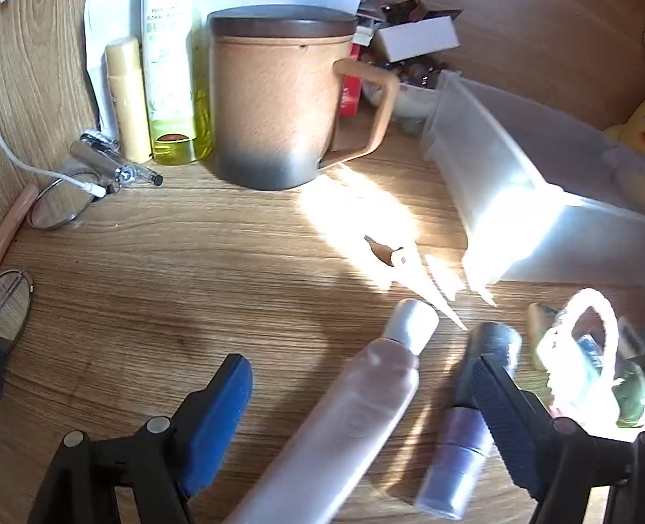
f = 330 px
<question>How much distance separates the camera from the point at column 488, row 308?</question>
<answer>17.0 cm from the camera.</answer>
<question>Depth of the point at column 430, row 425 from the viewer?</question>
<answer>It's 12.5 cm away.</answer>
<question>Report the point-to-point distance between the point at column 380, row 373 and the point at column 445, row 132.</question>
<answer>Best guess: 18.6 cm.</answer>
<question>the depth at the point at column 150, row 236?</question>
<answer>I'd estimate 18.3 cm.</answer>
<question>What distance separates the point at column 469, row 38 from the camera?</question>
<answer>I'd estimate 28.8 cm.</answer>
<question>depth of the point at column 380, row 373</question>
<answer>Maybe 12.3 cm.</answer>
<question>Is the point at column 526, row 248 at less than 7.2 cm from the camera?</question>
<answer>No.</answer>
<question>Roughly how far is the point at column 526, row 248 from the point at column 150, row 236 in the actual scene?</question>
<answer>That's roughly 21.7 cm.</answer>
